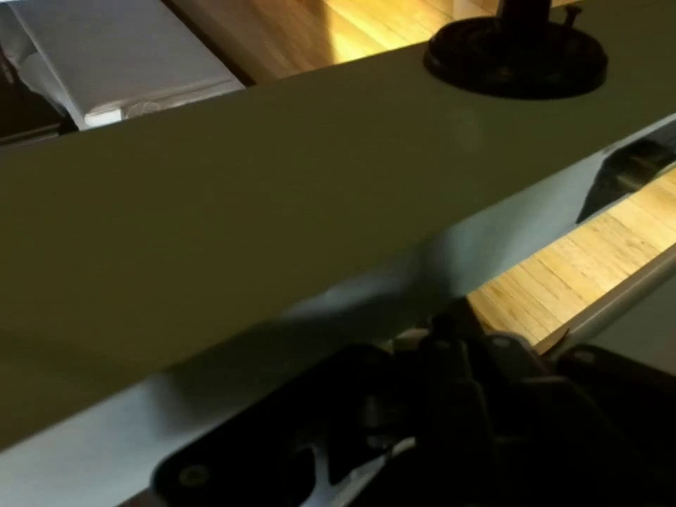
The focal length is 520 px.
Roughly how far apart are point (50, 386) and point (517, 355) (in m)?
0.10

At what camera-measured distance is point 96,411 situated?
0.09 m

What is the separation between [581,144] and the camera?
154 millimetres

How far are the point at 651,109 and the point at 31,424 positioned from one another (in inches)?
7.61

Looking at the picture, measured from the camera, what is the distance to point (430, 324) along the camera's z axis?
145 mm

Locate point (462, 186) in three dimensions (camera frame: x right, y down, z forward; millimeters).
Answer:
(33, -18, 137)

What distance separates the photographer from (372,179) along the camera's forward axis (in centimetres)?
13.8

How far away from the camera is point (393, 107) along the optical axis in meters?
0.16

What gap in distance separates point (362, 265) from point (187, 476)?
5.4 centimetres

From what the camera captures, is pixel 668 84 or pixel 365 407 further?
pixel 668 84

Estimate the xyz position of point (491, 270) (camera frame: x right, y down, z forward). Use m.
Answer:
(0.046, 0.005, 0.154)

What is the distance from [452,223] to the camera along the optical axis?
12.6cm

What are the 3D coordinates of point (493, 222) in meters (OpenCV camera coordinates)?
(0.042, -0.008, 0.137)

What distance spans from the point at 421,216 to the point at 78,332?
3.11 inches

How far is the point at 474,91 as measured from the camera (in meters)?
0.17

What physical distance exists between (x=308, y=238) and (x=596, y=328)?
211mm

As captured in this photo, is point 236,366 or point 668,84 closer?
point 236,366

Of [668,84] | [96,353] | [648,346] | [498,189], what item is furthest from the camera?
[648,346]

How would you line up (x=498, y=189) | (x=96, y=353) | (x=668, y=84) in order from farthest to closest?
1. (x=668, y=84)
2. (x=498, y=189)
3. (x=96, y=353)

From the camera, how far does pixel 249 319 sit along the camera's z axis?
10.4 centimetres

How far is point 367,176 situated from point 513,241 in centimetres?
5.0

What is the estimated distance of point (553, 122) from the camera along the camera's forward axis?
162 millimetres
